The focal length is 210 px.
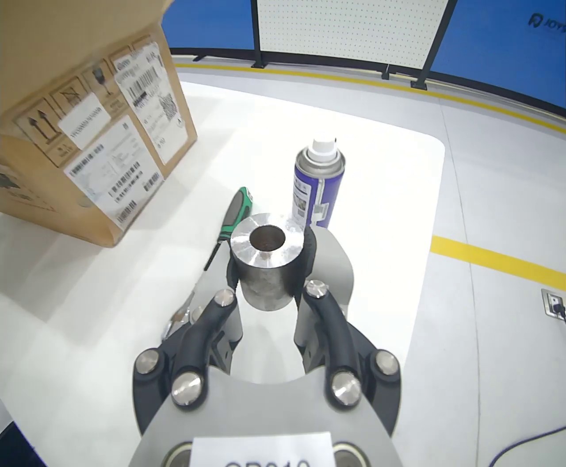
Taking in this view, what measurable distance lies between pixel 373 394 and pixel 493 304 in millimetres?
1023

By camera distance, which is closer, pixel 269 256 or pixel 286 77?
pixel 269 256

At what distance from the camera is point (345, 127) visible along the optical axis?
359 mm

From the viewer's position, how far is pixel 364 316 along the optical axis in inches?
8.04

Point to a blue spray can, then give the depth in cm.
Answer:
(317, 185), 18.4 cm

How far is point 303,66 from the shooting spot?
2.032 meters

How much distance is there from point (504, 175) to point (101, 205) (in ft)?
5.969

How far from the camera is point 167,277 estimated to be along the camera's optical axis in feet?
0.770

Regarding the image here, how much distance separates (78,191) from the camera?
0.204 meters

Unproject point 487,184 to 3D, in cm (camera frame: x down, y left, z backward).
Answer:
(-29.3, -119.0, -112.2)

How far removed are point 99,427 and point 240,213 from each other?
22.4 cm

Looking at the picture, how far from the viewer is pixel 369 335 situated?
195 millimetres

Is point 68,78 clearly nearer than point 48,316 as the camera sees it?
Yes

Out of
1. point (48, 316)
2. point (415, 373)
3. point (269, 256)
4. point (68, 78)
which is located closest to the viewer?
point (269, 256)

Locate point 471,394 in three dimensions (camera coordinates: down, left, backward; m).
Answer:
(0.463, -0.578, -0.584)

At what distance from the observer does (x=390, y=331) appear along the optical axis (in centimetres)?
19.6

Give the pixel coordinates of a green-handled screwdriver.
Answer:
(234, 212)

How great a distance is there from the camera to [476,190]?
3.608ft

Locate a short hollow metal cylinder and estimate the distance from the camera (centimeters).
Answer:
(265,278), 10.2 centimeters

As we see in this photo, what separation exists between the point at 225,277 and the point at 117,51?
262mm
